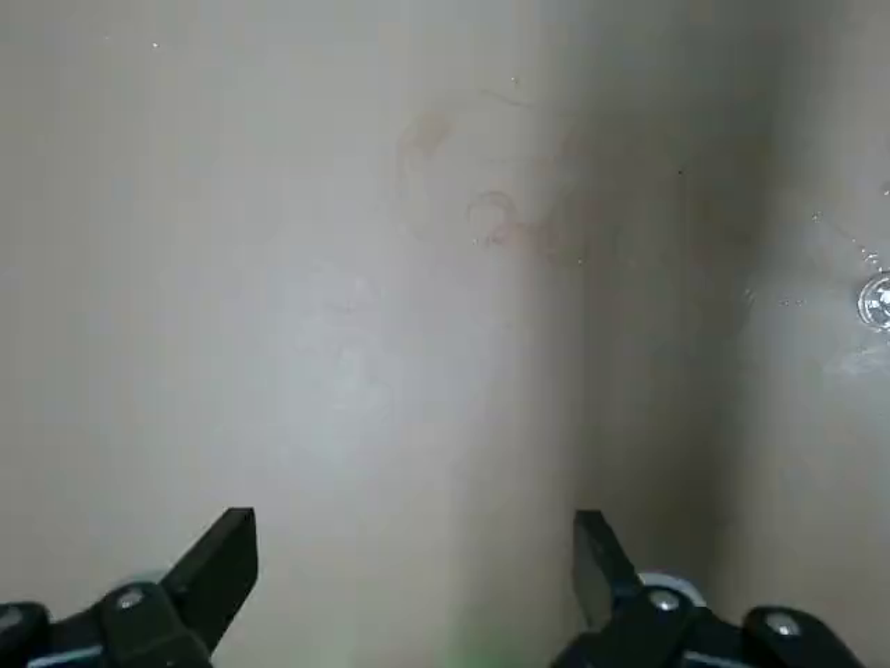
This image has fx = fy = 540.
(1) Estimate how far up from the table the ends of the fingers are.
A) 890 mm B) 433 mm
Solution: B
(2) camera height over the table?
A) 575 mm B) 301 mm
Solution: A
